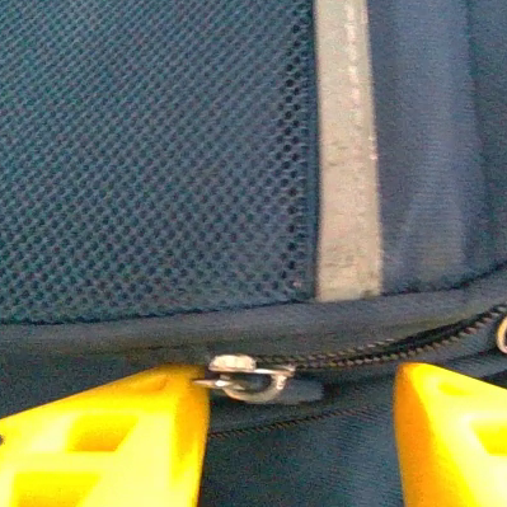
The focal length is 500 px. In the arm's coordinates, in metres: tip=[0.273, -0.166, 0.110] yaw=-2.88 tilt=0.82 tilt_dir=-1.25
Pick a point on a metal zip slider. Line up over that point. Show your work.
Metal zip slider: at (244, 380)
Going straight down, the gripper lands at: (302, 388)
Offset right in the image ≈ -0.009 m
Offset up in the image ≈ 0.001 m
Image right, in the arm's axes = (cos(yaw), sin(yaw)) = (cos(-2.88), sin(-2.88)) = (-0.966, -0.259)
Image up, in the arm's axes = (-sin(yaw), cos(yaw)) = (0.259, -0.966)
Move = offset right · image right + offset up · image up = -0.009 · (-0.966, -0.259) + 0.001 · (0.259, -0.966) = (0.009, 0.001) m
Goal = tip + move = (0.273, -0.166) + (0.009, 0.001) = (0.282, -0.165) m
Distance to move = √(0.009² + 0.001²) = 0.009 m
Already lined up (within 0.02 m)? 0.009 < 0.02, so yes
